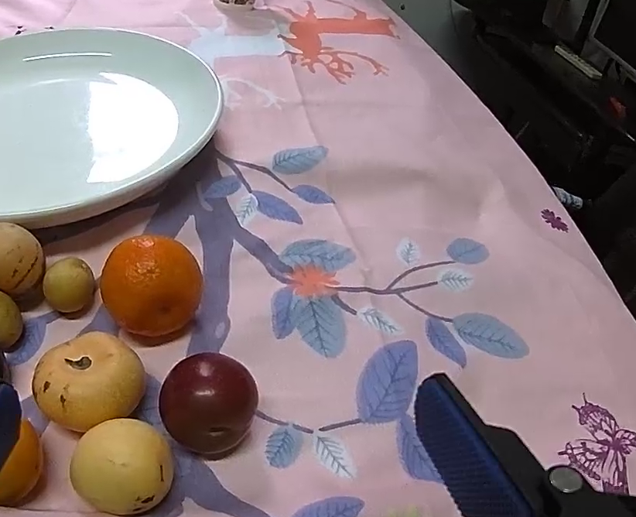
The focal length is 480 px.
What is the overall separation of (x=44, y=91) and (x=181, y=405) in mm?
299

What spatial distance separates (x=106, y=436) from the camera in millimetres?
146

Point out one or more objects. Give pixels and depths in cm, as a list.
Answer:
- red plum [209,403]: 16.5 cm
- yellow pear [122,465]: 14.0 cm
- spotted yellow fruit [89,380]: 15.9 cm
- orange [151,287]: 19.1 cm

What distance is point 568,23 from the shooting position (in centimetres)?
129.7

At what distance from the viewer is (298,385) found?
21.1cm

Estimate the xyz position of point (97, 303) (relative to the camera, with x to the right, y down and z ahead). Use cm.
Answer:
(-10.8, 2.3, 21.6)

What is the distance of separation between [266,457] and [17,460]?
0.323 feet

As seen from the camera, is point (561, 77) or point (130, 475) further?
point (561, 77)

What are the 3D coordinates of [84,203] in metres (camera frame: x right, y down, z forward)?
(-0.114, -0.027, 0.214)

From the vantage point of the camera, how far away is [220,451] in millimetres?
173

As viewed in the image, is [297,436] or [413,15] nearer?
[297,436]

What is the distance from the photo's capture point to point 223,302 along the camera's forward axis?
0.764 ft

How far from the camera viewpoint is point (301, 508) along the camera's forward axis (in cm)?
16.2

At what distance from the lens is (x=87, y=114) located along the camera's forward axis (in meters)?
0.310

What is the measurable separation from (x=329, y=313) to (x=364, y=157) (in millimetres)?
143

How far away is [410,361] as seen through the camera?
22.9 centimetres

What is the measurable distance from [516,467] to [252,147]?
0.288 meters

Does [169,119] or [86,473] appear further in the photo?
[169,119]
